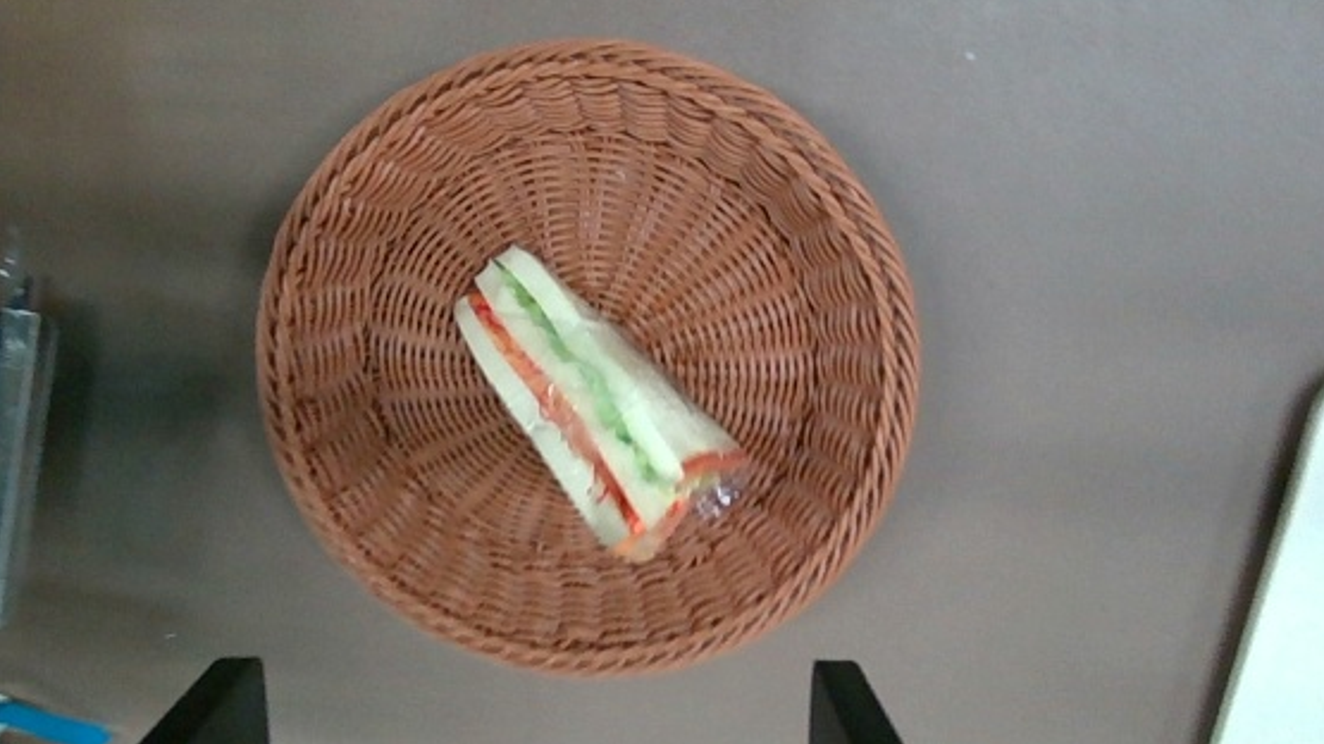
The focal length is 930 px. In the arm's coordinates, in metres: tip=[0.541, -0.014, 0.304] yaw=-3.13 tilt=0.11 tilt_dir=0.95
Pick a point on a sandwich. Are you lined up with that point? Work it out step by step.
Sandwich: pixel (595, 406)
Spot straight below the gripper: (617, 366)
Error right in the picture ≈ -0.008 m
Error up in the picture ≈ -0.013 m
Picture right, in the arm's axes = (cos(yaw), sin(yaw)) = (cos(-3.13), sin(-3.13)) = (-1.000, -0.012)
Picture up, in the arm's axes = (-sin(yaw), cos(yaw)) = (0.012, -1.000)
Move = error right × picture right + error up × picture up = -0.008 × (-1.000, -0.012) + (-0.013) × (0.012, -1.000) = (0.008, 0.013) m
Goal = tip + move = (0.541, -0.014) + (0.008, 0.013) = (0.549, -0.001) m
Distance to move = √(0.008² + 0.013²) = 0.015 m
Lined up (within 0.02 m)? 0.015 < 0.02, so yes
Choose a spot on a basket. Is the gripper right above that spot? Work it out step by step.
Basket: pixel (802, 225)
Spot straight below the gripper: (617, 366)
Error right in the picture ≈ 0.079 m
Error up in the picture ≈ 0.052 m
Picture right, in the arm's axes = (cos(yaw), sin(yaw)) = (cos(-3.13), sin(-3.13)) = (-1.000, -0.012)
Picture up, in the arm's axes = (-sin(yaw), cos(yaw)) = (0.012, -1.000)
Move = error right × picture right + error up × picture up = 0.079 × (-1.000, -0.012) + 0.052 × (0.012, -1.000) = (-0.078, -0.053) m
Goal = tip + move = (0.541, -0.014) + (-0.078, -0.053) = (0.463, -0.067) m
Distance to move = √((-0.078)² + (-0.053)²) = 0.094 m
Lined up (within 0.02 m)? 0.094 ≥ 0.02, so no
